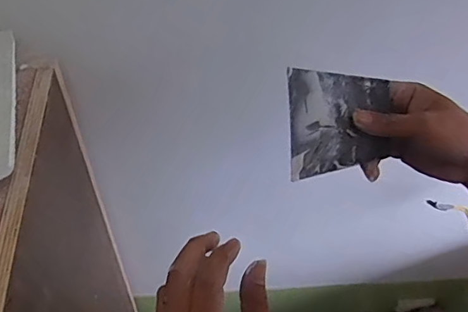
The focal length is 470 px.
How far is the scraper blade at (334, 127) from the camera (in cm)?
45.6
